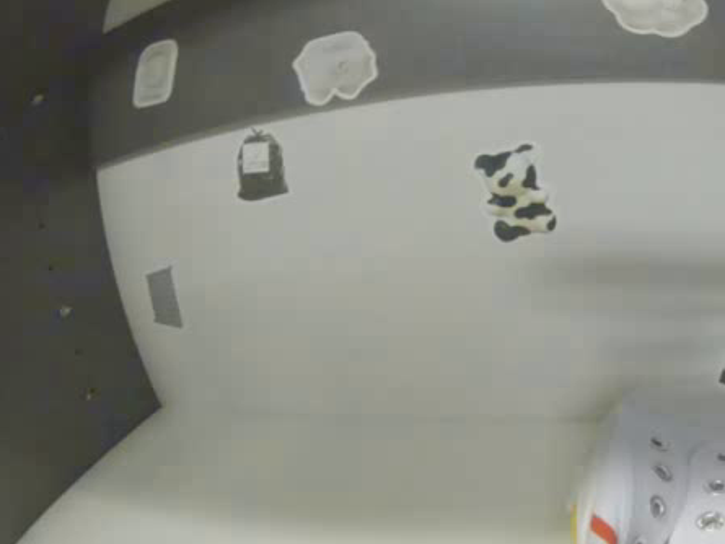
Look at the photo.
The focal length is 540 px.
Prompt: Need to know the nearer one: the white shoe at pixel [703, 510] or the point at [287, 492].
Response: white shoe at pixel [703, 510]

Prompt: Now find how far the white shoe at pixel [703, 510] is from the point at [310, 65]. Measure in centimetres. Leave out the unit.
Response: 28.4

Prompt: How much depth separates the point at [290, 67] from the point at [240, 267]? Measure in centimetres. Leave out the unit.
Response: 4.9

